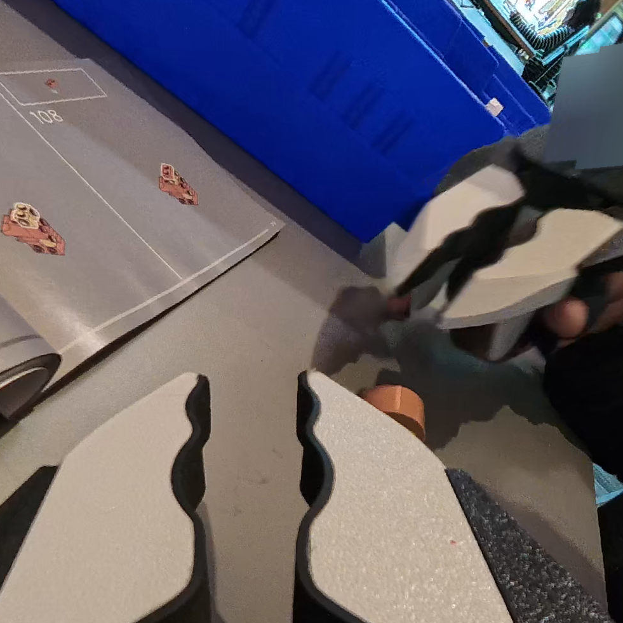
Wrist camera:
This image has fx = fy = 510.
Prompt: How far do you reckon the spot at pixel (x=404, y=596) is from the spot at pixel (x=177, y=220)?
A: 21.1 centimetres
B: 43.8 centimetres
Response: A: 21.1 centimetres

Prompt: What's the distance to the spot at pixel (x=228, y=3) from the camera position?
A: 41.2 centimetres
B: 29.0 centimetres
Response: B: 29.0 centimetres

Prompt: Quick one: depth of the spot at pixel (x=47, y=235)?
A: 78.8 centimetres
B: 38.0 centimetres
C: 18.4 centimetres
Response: C: 18.4 centimetres

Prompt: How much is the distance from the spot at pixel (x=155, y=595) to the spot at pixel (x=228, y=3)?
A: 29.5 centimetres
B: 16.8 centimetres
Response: A: 29.5 centimetres

